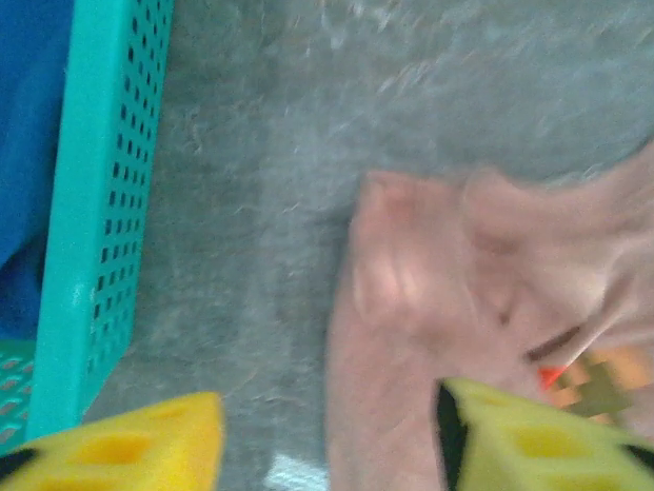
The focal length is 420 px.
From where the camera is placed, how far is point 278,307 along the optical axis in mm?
212

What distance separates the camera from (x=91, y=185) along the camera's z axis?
4.22 inches

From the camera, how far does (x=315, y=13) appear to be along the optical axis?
206mm

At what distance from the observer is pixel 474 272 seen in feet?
0.684

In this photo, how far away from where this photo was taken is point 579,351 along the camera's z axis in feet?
0.683

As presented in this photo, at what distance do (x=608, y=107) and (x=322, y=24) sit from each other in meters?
0.146

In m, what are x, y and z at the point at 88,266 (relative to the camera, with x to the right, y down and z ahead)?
(-0.064, 0.005, 0.109)

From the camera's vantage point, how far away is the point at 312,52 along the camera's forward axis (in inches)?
8.14

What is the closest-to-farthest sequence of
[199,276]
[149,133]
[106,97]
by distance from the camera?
[106,97] < [149,133] < [199,276]

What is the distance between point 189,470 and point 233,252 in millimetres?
148

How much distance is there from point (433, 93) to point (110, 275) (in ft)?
0.556

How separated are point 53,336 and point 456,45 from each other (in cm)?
20.8

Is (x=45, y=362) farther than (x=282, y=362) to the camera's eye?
No

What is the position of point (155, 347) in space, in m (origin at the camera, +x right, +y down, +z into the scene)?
(-0.090, 0.053, 0.215)

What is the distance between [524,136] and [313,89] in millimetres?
108

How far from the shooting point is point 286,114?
8.20 inches

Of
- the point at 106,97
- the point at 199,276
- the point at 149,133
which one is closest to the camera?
the point at 106,97

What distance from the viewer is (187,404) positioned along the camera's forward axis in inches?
3.19

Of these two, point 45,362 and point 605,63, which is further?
point 605,63

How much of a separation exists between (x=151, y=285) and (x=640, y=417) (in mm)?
258

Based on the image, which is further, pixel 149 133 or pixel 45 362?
pixel 149 133

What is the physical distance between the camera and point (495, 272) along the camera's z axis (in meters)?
0.208

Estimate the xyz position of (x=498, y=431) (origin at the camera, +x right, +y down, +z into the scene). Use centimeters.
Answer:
(2.7, 2.9, 6.4)
